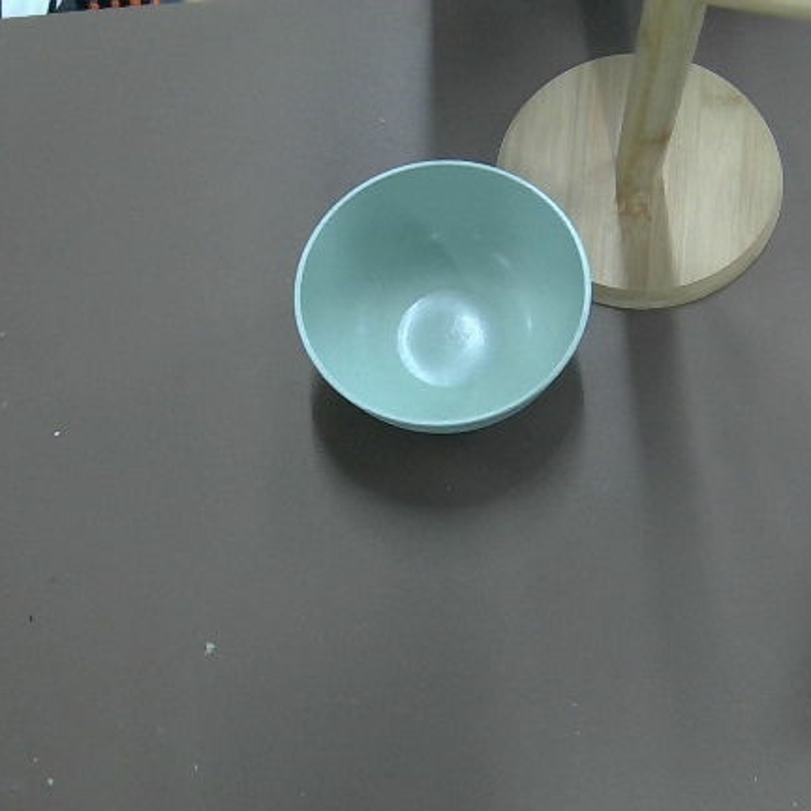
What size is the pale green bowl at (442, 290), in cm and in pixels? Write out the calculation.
Real size ≈ 13.2 cm
Opposite edges: (342, 394), (542, 194)
Size in the image = sqrt((542 - 342)^2 + (394 - 194)^2) = 283 px
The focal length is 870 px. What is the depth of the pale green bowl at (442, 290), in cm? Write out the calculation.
Depth = focal length * real size / size in the image = 870 * 13.2 / 283 = 40.6 cm
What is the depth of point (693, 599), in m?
0.399
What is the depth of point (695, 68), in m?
0.472
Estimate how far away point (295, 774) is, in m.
0.386
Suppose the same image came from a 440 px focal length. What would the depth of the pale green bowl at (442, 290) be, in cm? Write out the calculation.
Depth = focal length * real size / size in the image = 440 * 13.2 / 283 = 20.5 cm
